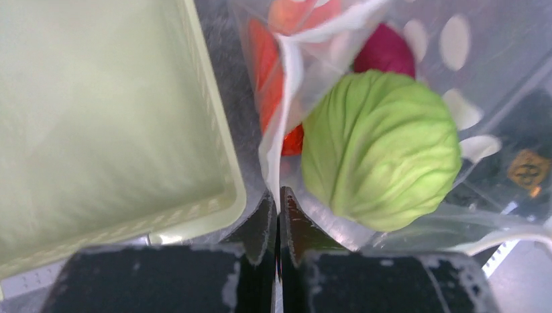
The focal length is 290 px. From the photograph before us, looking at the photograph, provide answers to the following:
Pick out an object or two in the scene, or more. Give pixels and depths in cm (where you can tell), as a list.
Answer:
- dark maroon ball (385,51): 21.6 cm
- pale zipper (290,76)
- red-orange carrot (266,70)
- round green cabbage (380,150): 14.6 cm

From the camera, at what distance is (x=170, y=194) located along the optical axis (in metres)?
0.261

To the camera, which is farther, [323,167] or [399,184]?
[323,167]

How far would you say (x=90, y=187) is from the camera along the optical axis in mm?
250

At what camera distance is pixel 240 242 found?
0.080 m

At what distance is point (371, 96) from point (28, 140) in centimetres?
27.2

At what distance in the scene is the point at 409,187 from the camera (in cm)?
14.8

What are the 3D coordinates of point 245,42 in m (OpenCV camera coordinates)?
(-0.029, -0.111, 0.284)

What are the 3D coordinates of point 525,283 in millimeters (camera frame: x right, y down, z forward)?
(293, 148, 329)

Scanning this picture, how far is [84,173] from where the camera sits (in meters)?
0.250

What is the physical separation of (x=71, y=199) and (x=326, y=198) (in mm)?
214

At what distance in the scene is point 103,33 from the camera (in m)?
0.260

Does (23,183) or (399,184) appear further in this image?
(23,183)

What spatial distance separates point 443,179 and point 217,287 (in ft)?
0.492

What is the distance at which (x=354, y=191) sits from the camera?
160 millimetres

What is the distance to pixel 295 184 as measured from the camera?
286mm

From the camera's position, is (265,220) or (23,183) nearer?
(265,220)

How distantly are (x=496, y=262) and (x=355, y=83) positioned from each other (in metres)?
0.308
